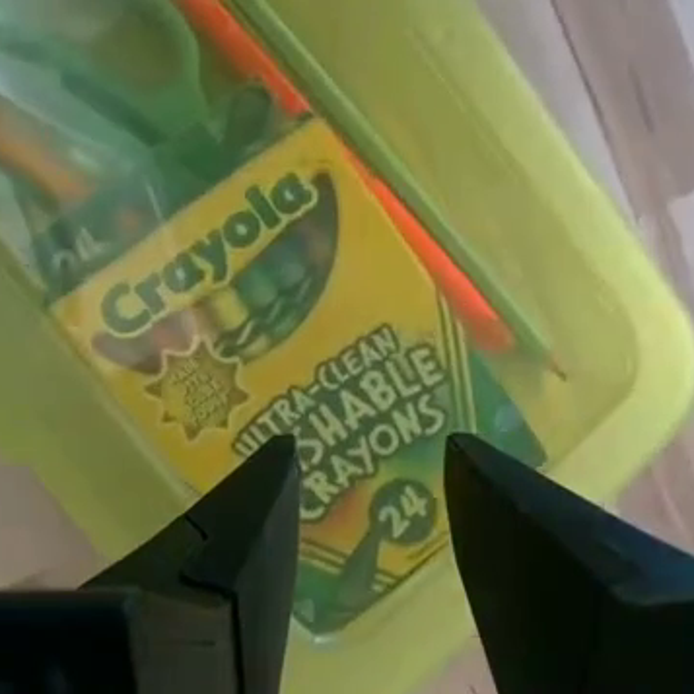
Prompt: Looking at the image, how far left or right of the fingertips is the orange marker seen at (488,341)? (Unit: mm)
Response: 40 millimeters right

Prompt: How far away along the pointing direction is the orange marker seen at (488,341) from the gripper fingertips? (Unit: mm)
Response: Approximately 86 millimeters

